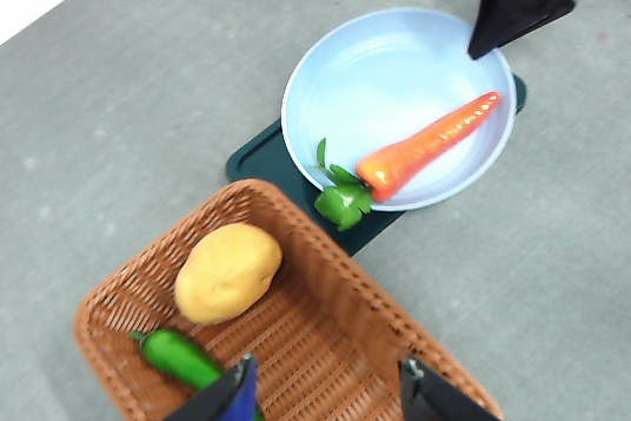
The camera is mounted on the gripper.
(1) How much do the fingers need to go left or right to get in line with the green pepper near (x=196, y=372)?
Solution: left: 101 mm
(2) Along the approach vector, what's the offset from the TCP to the green pepper near (x=196, y=372)?
Solution: 246 mm
